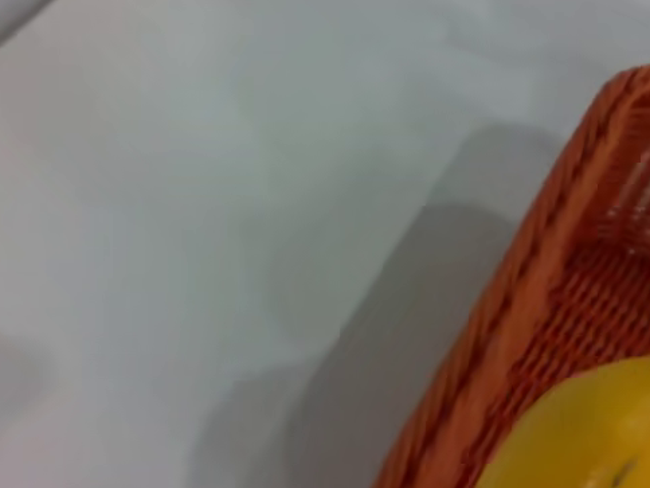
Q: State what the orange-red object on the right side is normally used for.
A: Holding or carrying things
Q: Camera-wise, the surface at 238,442 or the surface at 250,24, which is closer? Use a full sentence.
A: Looking at the surface at 238,442 and the surface at 250,24, what sits nearer the lens is the surface at 238,442.
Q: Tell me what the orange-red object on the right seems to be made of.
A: Woven plastic or wicker-like strands
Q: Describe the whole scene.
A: An orange-red woven basket sits at the right on a pale, whitish surface and casts soft grey shadows to its left. A smooth, rounded yellow object is inside it, partly cut off at the lower right corner. The rest of the view is mostly empty surface, with a bit of something grey at the top left corner.
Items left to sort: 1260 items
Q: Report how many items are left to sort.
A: There are 1260 items left to sort.
